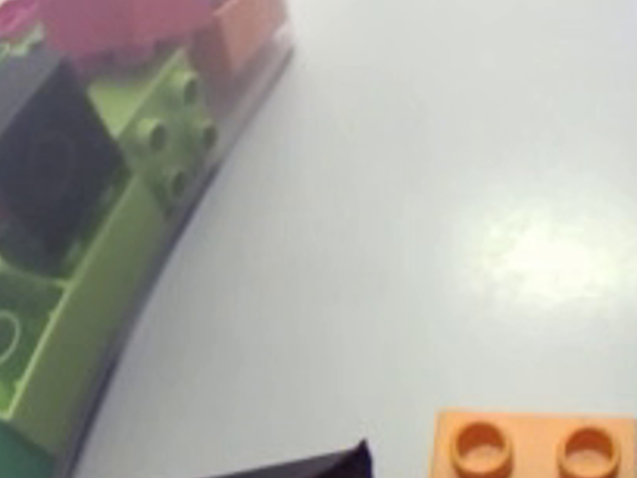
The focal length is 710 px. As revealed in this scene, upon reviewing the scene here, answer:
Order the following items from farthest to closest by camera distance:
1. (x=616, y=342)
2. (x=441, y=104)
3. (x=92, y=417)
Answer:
(x=441, y=104), (x=92, y=417), (x=616, y=342)

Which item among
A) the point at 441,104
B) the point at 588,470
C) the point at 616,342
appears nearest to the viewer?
the point at 588,470

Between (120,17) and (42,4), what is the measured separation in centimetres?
2.3

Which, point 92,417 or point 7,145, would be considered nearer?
point 7,145

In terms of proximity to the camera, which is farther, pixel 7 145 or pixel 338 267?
pixel 338 267

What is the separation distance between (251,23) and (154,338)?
0.086 metres

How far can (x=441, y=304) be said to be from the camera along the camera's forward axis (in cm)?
14.2

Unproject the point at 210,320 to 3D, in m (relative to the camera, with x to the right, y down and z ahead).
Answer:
(-0.024, 0.018, 0.156)

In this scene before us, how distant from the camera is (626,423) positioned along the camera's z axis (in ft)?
0.313

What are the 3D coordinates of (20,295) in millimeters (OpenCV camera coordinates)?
(-56, 9, 123)

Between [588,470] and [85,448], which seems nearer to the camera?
[588,470]

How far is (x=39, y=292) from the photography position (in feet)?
0.420

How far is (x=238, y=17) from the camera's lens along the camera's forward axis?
18.0cm

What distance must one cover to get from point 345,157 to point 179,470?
86mm

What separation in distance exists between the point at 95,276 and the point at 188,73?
0.052 metres

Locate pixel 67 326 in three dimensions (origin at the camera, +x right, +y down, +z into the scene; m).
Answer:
(-0.051, 0.016, 0.136)

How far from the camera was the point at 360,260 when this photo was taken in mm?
155

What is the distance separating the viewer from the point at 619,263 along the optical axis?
0.445ft

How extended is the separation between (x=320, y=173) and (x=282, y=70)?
1.91 inches

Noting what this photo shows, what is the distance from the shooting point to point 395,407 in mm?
131

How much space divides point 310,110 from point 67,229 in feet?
0.271

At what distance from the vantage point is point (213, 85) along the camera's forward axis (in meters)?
0.175

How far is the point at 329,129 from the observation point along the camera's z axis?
18.6cm
